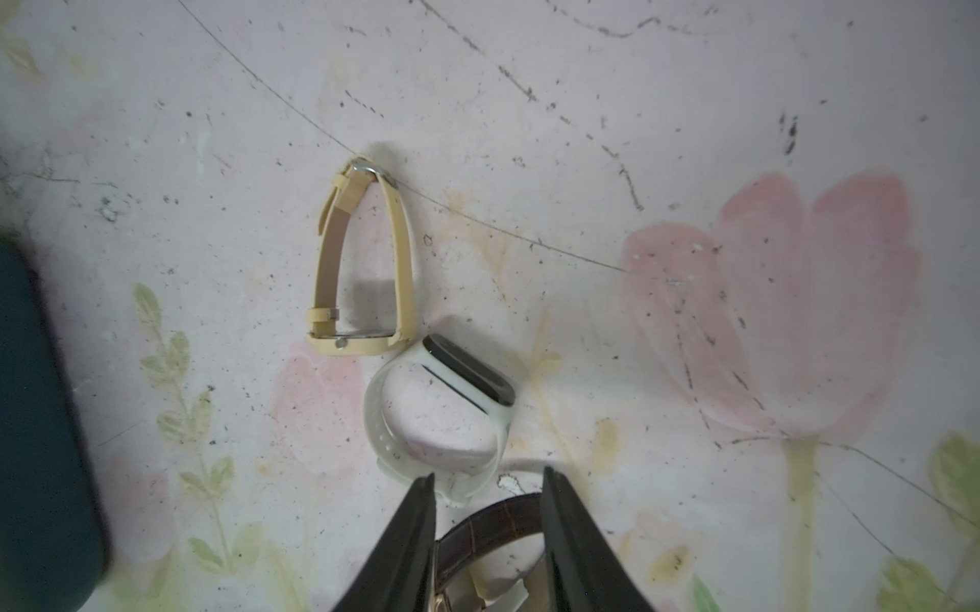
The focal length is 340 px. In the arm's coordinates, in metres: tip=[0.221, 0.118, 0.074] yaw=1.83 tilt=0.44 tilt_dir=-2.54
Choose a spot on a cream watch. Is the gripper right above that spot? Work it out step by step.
Cream watch: at (352, 181)
Where the gripper would land: (504, 426)
Error right in the picture ~ -0.065 m
Error up in the picture ~ 0.094 m
Picture right, in the arm's axes = (cos(yaw), sin(yaw)) = (cos(1.83), sin(1.83)) = (-0.256, 0.967)
Picture up, in the arm's axes = (-sin(yaw), cos(yaw)) = (-0.967, -0.256)
Move = error right * picture right + error up * picture up = -0.065 * (-0.256, 0.967) + 0.094 * (-0.967, -0.256) = (-0.074, -0.087) m
Target = tip + move = (0.221, 0.118) + (-0.074, -0.087) = (0.147, 0.031) m
Length of the move = sqrt((-0.074)**2 + (-0.087)**2) = 0.114 m
Lined up (within 0.02 m)? 0.114 >= 0.02, so no
